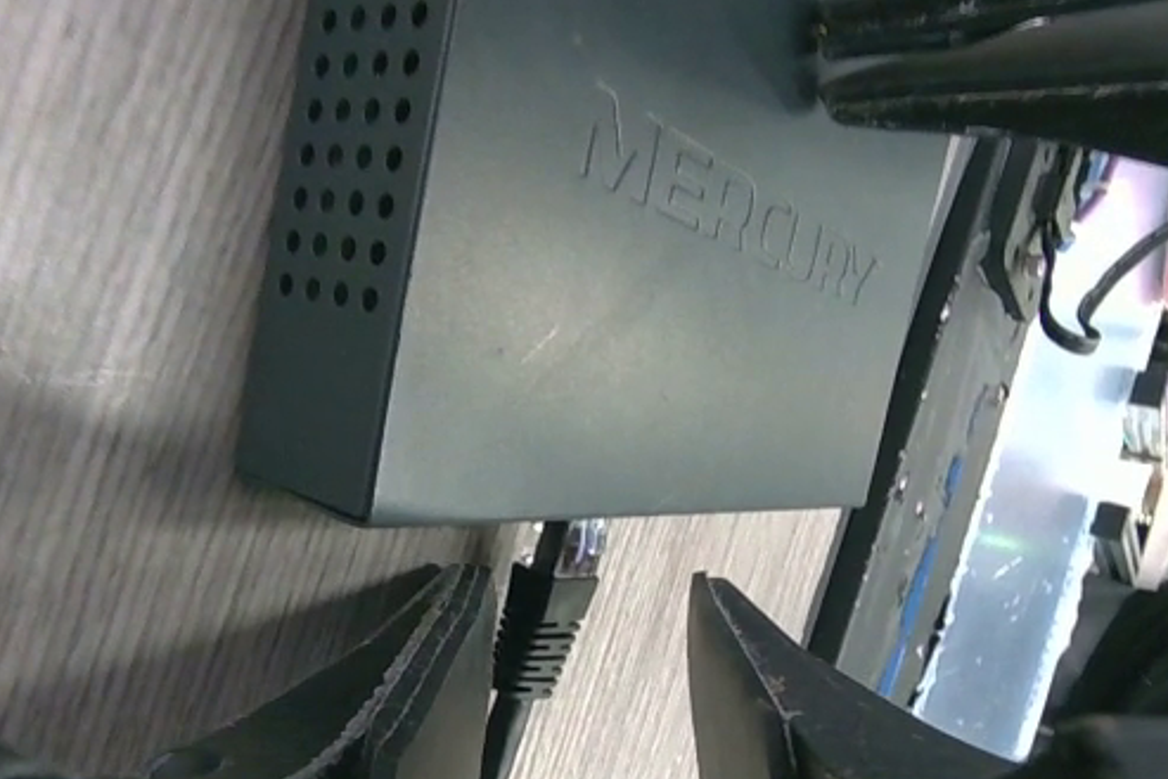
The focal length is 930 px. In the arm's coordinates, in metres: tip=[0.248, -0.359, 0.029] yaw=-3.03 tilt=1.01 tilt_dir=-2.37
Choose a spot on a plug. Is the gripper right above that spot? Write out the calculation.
Plug: pixel (546, 609)
Going straight down, the gripper lands at: (574, 584)
Gap right in the picture ≈ -0.006 m
Gap up in the picture ≈ -0.002 m
Picture right, in the arm's axes = (cos(yaw), sin(yaw)) = (cos(-3.03), sin(-3.03)) = (-0.994, -0.111)
Picture up, in the arm's axes = (-sin(yaw), cos(yaw)) = (0.111, -0.994)
Move = gap right · picture right + gap up · picture up = -0.006 · (-0.994, -0.111) + (-0.002) · (0.111, -0.994) = (0.006, 0.003) m
Goal = tip + move = (0.248, -0.359) + (0.006, 0.003) = (0.254, -0.356) m
Distance to move = √(0.006² + 0.003²) = 0.007 m
Lined up (within 0.02 m)? 0.007 < 0.02, so yes
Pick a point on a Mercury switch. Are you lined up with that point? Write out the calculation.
Mercury switch: pixel (626, 256)
Going straight down, the gripper lands at: (574, 584)
Gap right in the picture ≈ -0.001 m
Gap up in the picture ≈ 0.052 m
Picture right, in the arm's axes = (cos(yaw), sin(yaw)) = (cos(-3.03), sin(-3.03)) = (-0.994, -0.111)
Picture up, in the arm's axes = (-sin(yaw), cos(yaw)) = (0.111, -0.994)
Move = gap right · picture right + gap up · picture up = -0.001 · (-0.994, -0.111) + 0.052 · (0.111, -0.994) = (0.007, -0.052) m
Goal = tip + move = (0.248, -0.359) + (0.007, -0.052) = (0.255, -0.411) m
Distance to move = √(0.007² + (-0.052)²) = 0.052 m
Lined up (within 0.02 m)? 0.052 ≥ 0.02, so no
